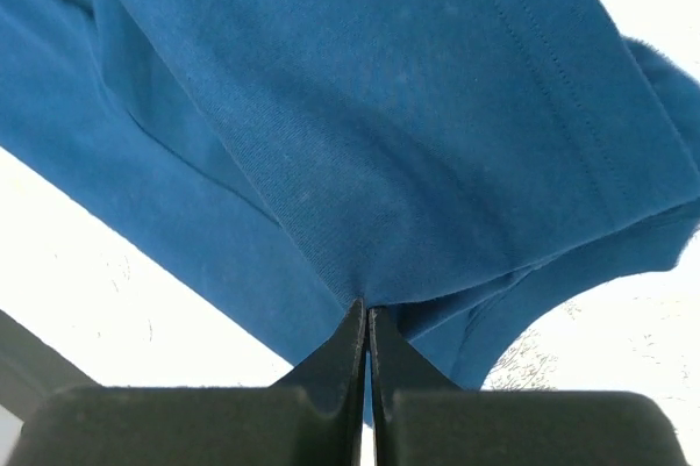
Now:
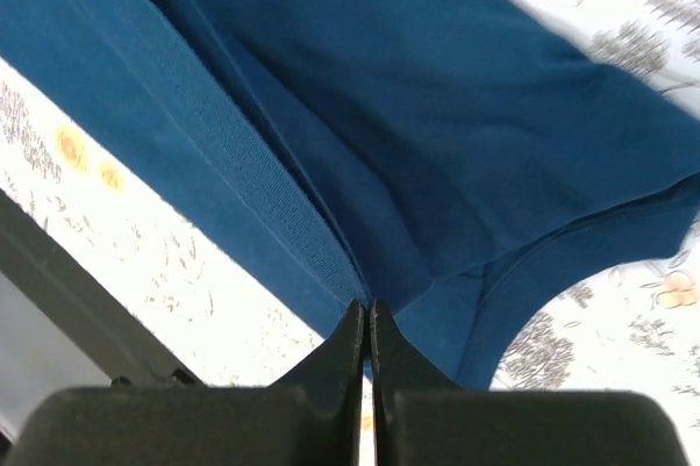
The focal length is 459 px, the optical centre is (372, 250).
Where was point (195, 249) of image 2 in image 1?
[130, 270]
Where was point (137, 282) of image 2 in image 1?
[55, 308]
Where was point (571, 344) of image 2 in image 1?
[558, 358]
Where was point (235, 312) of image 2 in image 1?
[181, 337]
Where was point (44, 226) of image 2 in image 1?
out of view
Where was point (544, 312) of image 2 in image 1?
[534, 327]
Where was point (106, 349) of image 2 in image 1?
[12, 385]
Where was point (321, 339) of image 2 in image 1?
[286, 364]
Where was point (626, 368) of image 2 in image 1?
[614, 379]
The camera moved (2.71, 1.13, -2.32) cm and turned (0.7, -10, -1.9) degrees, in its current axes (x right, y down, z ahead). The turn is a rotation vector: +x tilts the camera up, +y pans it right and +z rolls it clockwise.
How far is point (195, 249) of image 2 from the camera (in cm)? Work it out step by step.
In image 1: (130, 270)
Lens distortion: small
Corrected for the turn = (130, 270) rotated by (-0.7, 10, 1.9) degrees = (224, 268)
Shift in x = 224 - 195 = 29 px
Pixels from centre = 224 - 372 = -148 px
Depth = (focal length × move right - pixels from centre × move ahead) / shift = (459 × 2.71 - (-148) × (-2.32)) / 29 = (1243.89 - 343.36) / 29 = 900.53 / 29 = 31.1 cm
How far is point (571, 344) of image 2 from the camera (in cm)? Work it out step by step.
In image 1: (558, 358)
Lens distortion: small
Corrected for the turn = (558, 358) rotated by (-0.7, 10, 1.9) degrees = (656, 382)
Shift in x = 656 - 571 = 85 px
Pixels from centre = 656 - 372 = 284 px
Depth = (focal length × move right - pixels from centre × move ahead) / shift = (459 × 2.71 - 284 × (-2.32)) / 85 = (1243.89 - (-658.88)) / 85 = 1902.77 / 85 = 22.4 cm
